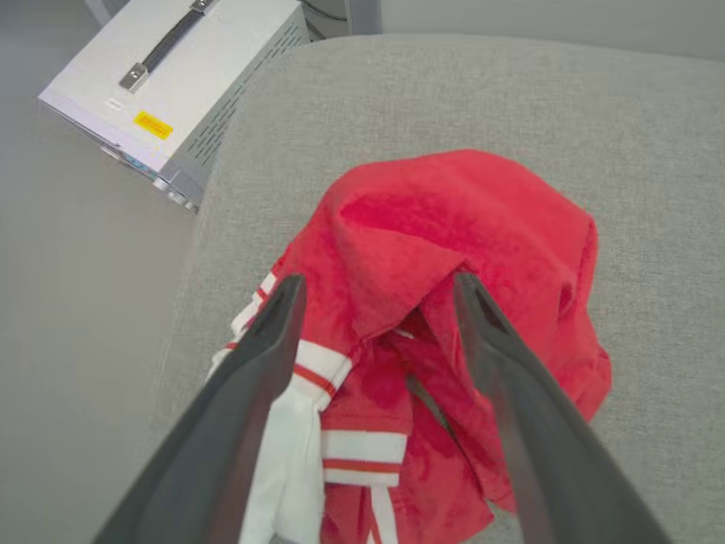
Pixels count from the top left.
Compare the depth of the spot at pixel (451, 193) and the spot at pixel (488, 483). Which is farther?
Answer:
The spot at pixel (488, 483).
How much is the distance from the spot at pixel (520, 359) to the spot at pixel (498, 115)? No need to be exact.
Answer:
~8 in.
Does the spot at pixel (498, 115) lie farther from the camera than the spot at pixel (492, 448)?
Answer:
Yes.
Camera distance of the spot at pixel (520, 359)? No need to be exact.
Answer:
~3 in.
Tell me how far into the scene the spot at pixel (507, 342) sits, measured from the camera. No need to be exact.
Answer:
~3 in.
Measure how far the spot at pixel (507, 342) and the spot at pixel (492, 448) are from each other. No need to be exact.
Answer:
~3 in.
